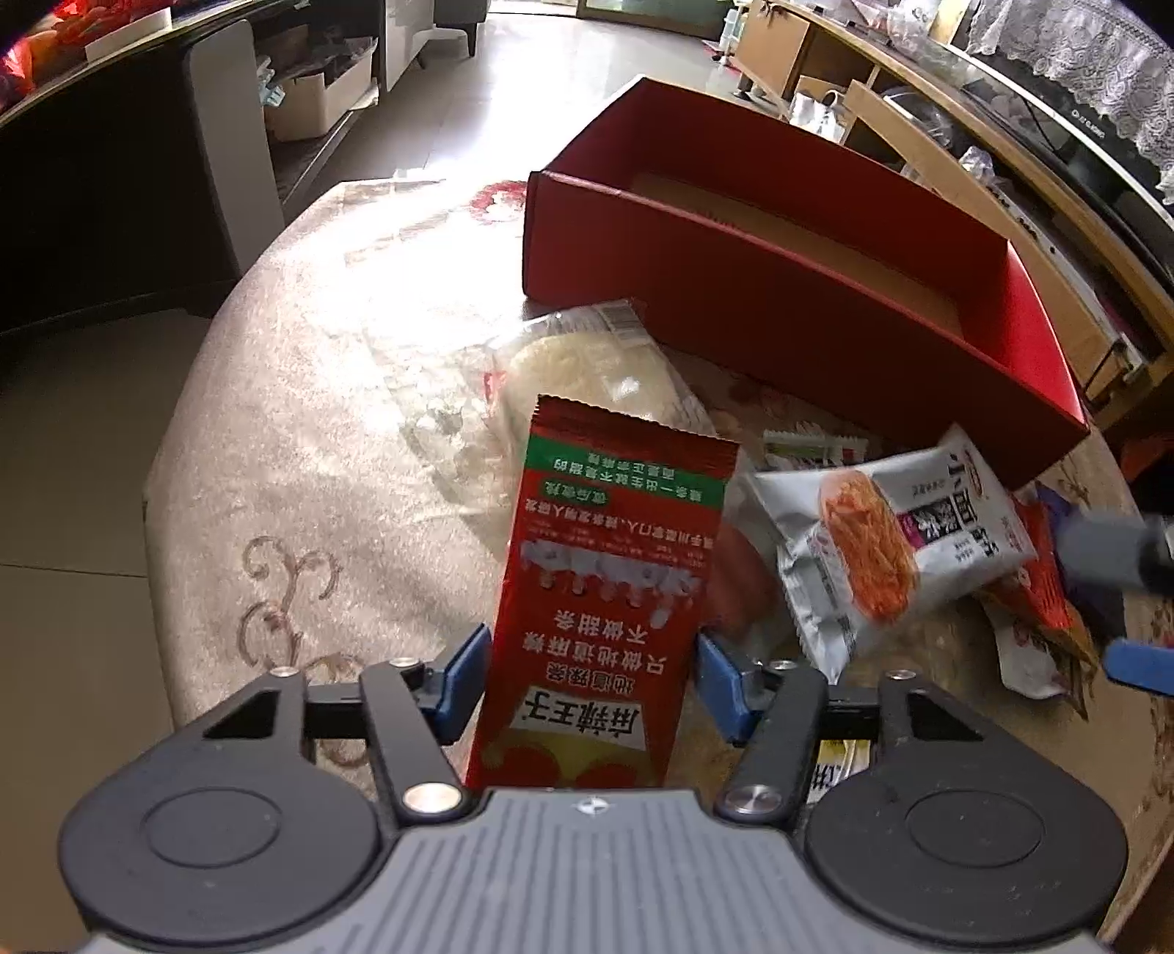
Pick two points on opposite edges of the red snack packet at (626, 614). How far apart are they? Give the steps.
Real span ≈ 4.7 cm
Endpoints: (501, 591), (698, 628)
Apparent span = sqrt((698 - 501)^2 + (628 - 591)^2) = 200 px
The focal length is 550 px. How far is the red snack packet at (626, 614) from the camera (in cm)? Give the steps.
Depth = focal length * real span / apparent span = 550 * 4.7 / 200 = 12.9 cm
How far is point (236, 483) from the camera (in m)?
0.18
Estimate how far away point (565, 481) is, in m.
0.12
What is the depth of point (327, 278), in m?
0.23
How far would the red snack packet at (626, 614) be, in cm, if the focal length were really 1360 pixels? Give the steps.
Depth = focal length * real span / apparent span = 1360 * 4.7 / 200 = 32.0 cm
